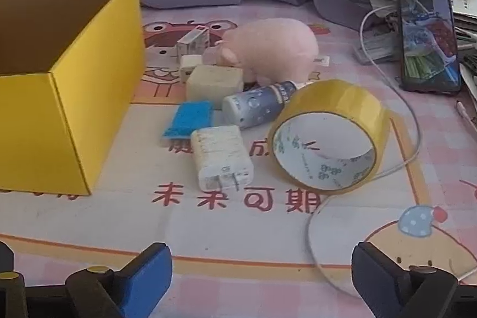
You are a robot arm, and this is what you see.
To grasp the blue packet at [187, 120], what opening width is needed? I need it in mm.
39 millimeters
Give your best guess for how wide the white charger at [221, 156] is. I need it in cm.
4.4 centimeters
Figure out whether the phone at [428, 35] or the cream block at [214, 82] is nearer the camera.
the cream block
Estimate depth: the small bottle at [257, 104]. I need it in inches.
15.2 inches
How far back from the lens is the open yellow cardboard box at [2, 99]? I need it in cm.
26.1 centimeters
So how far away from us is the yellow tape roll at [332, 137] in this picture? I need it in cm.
39.6 centimeters
